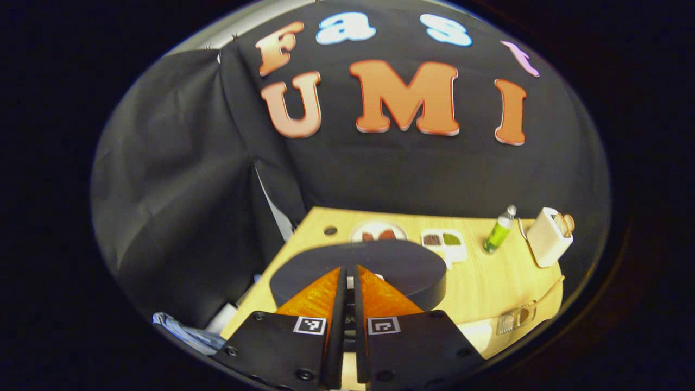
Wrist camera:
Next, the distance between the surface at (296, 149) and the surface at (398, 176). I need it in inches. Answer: 19.3
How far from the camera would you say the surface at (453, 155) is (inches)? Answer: 20.8
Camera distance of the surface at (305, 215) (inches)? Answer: 45.5
